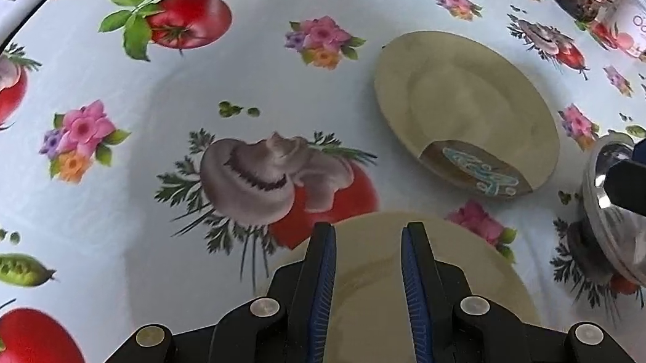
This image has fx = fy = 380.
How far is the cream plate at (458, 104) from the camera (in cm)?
26.7
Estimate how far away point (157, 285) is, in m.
0.15
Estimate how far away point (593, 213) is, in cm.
21.2
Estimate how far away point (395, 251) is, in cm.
18.2
